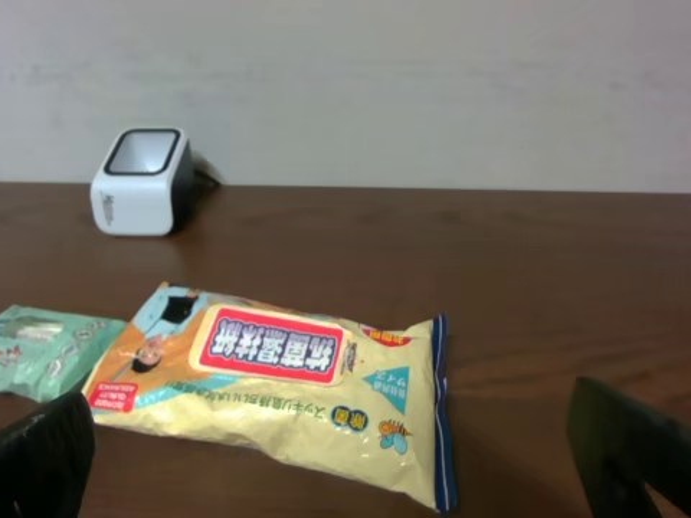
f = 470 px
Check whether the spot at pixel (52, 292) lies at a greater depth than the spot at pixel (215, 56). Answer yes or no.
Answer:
no
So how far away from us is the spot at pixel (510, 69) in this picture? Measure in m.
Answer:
0.520 metres
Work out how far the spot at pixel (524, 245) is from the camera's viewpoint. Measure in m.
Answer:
0.475 metres
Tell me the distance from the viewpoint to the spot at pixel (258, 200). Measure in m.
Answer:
0.564 metres
